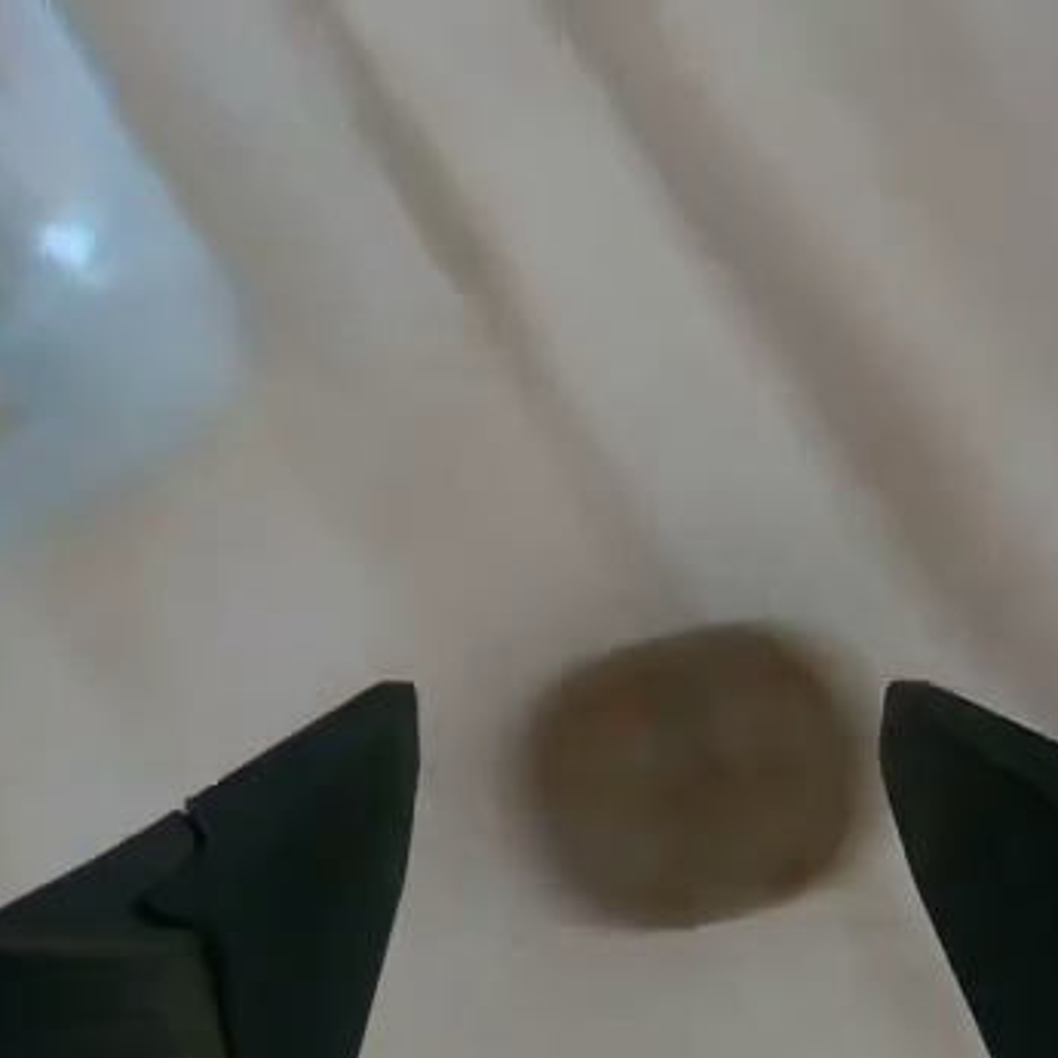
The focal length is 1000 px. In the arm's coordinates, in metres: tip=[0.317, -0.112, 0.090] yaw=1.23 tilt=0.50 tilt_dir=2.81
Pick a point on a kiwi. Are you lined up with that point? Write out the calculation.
Kiwi: pixel (697, 771)
Spot straight below the gripper: (624, 726)
Offset right in the image: about 0.011 m
Offset up in the image: about -0.008 m
Image right, in the arm's axes = (cos(yaw), sin(yaw)) = (cos(1.23), sin(1.23)) = (0.334, 0.942)
Image up, in the arm's axes = (-sin(yaw), cos(yaw)) = (-0.942, 0.334)
Move = offset right * image right + offset up * image up = 0.011 * (0.334, 0.942) + (-0.008) * (-0.942, 0.334) = (0.011, 0.008) m
New position = tip + move = (0.317, -0.112) + (0.011, 0.008) = (0.328, -0.104) m
Distance to move = sqrt(0.011^2 + 0.008^2) = 0.014 m
Lined up (within 0.02 m)? 0.014 < 0.02, so yes
